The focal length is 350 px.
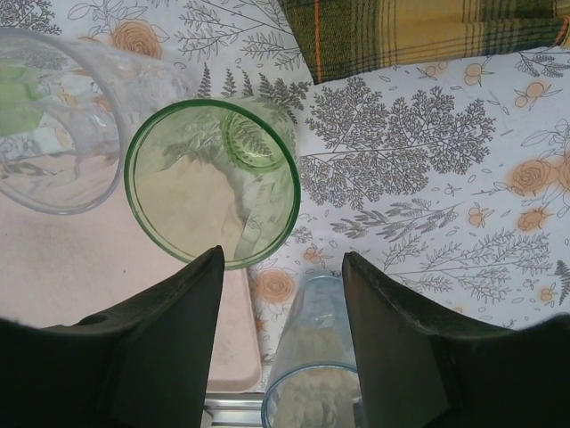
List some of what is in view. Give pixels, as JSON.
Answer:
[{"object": "tall green glass", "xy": [213, 183]}]

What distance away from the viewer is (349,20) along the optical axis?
0.210 meters

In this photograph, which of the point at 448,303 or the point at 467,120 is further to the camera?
the point at 448,303

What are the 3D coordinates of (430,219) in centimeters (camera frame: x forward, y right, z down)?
(30.3, 12.5, 0.6)

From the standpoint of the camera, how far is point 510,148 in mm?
273

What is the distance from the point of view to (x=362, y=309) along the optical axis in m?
0.112

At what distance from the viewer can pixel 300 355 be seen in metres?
0.214

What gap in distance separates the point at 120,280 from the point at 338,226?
22.9cm

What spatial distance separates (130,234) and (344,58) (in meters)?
0.248

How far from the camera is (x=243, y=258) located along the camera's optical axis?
172 mm

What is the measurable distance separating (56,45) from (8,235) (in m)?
0.291

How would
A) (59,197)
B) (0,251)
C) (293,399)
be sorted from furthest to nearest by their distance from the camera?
(0,251) > (293,399) > (59,197)

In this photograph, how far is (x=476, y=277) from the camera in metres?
0.321

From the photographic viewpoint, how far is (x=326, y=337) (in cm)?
22.8

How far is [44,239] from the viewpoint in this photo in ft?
1.139

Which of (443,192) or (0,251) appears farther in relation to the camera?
(0,251)

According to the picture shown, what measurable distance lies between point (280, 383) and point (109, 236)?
8.92 inches

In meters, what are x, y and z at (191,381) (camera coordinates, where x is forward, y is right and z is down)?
(0.101, -0.027, 0.049)
